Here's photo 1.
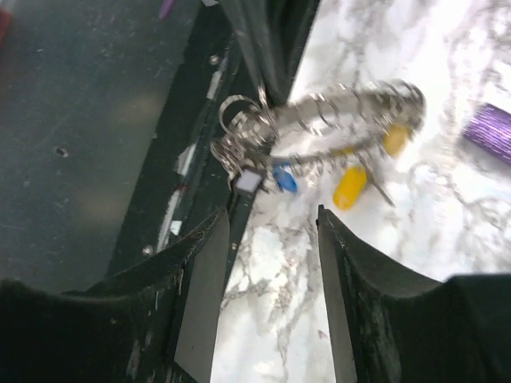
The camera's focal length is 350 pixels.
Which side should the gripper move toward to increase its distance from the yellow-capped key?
left
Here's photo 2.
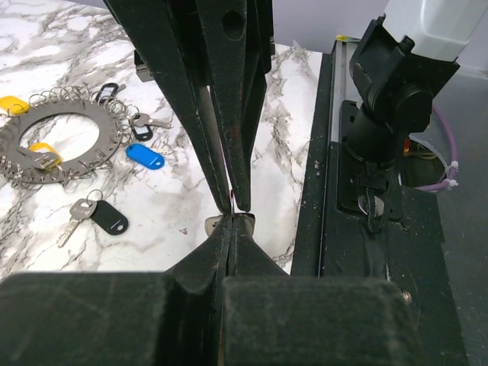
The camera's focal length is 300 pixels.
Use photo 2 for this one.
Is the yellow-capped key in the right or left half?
left
